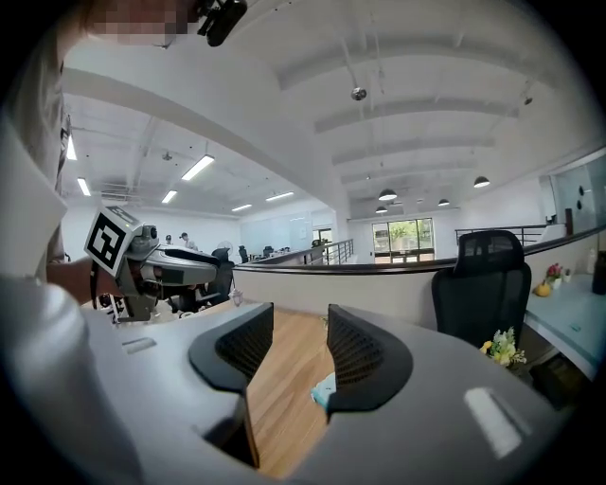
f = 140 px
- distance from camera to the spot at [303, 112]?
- about 7.8 feet
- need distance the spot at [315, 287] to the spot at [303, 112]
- about 10.7 feet
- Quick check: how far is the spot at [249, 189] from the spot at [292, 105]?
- about 14.0 feet
